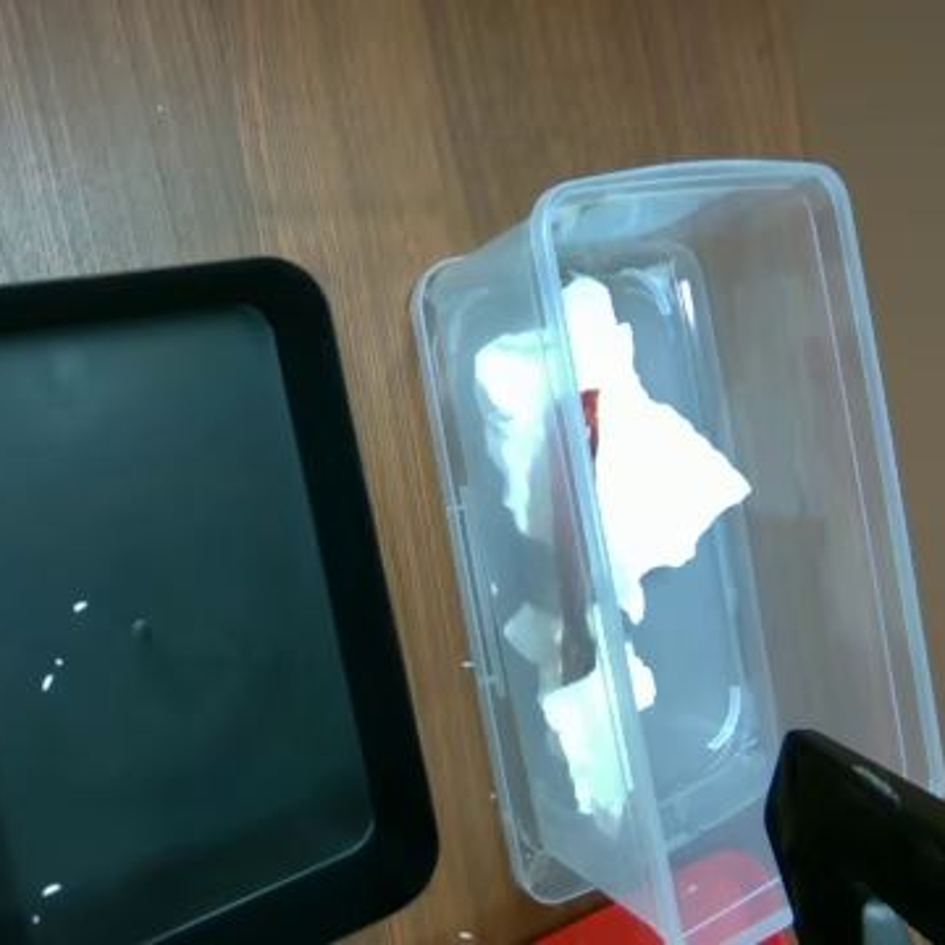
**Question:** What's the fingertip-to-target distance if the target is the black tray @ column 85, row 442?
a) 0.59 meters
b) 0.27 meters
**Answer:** b

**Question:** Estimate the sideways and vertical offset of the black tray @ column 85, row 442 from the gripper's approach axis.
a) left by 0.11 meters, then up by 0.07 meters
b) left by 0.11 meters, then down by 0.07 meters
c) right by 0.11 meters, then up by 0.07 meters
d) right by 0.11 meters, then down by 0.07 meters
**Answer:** b

